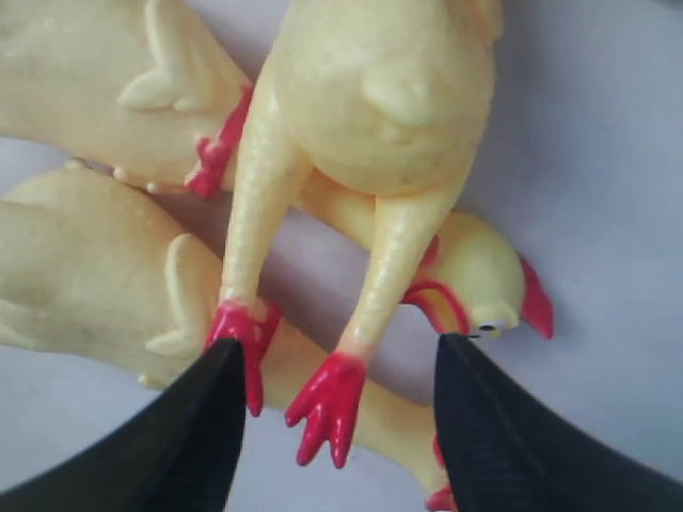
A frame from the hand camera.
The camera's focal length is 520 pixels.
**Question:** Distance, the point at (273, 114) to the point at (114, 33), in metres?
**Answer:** approximately 0.066 metres

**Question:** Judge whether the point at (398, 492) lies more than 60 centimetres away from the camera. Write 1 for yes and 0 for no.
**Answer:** 0

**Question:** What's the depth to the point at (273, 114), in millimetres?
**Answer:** approximately 183 millimetres

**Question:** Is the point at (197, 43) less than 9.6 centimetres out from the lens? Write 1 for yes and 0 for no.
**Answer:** 0

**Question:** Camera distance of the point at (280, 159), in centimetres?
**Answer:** approximately 18.8 centimetres

